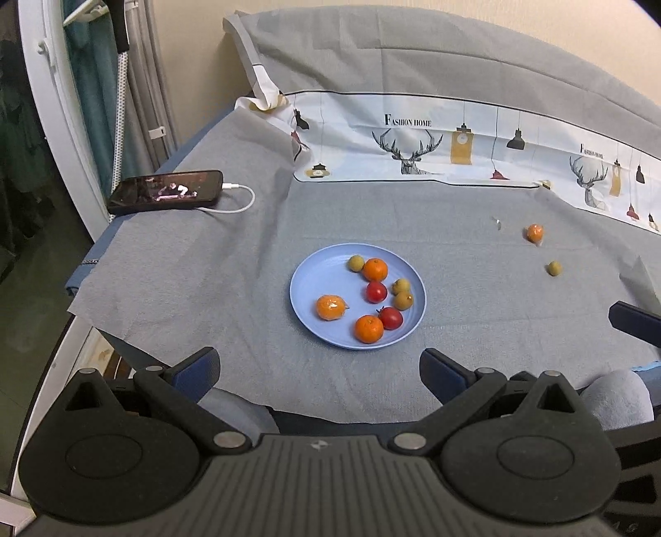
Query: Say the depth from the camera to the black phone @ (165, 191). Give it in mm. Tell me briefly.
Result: Estimated at 360 mm.
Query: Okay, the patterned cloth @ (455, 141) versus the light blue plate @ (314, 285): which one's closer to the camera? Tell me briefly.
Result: the light blue plate
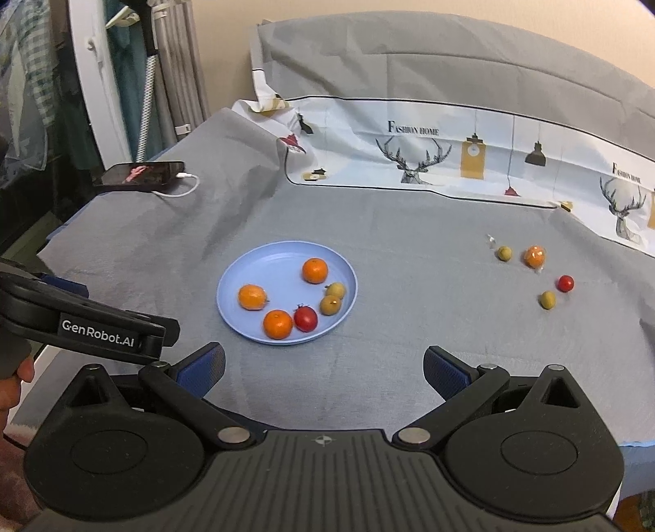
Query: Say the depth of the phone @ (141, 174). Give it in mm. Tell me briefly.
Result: Estimated at 409 mm.
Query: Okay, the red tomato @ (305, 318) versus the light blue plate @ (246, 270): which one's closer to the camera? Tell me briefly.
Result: the red tomato
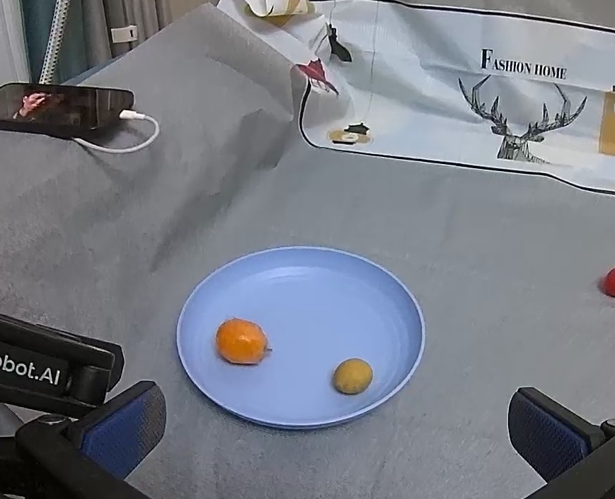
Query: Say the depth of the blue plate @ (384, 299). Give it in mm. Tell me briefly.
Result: Estimated at 456 mm.
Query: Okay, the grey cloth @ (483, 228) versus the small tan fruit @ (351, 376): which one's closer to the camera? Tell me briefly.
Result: the small tan fruit
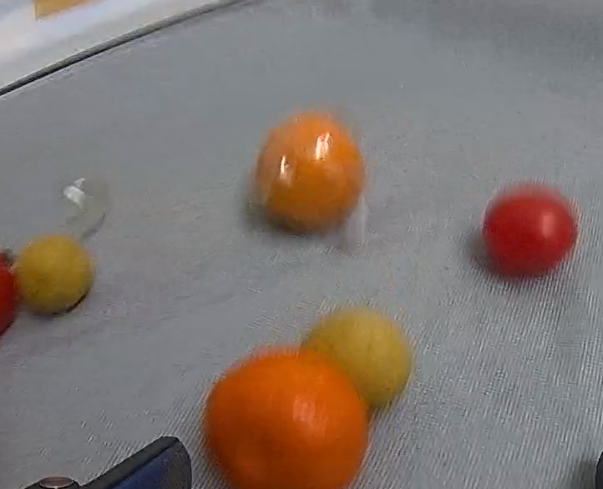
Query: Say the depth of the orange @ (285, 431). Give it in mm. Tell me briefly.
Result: Estimated at 125 mm.
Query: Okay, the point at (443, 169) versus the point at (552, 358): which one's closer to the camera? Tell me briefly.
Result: the point at (552, 358)
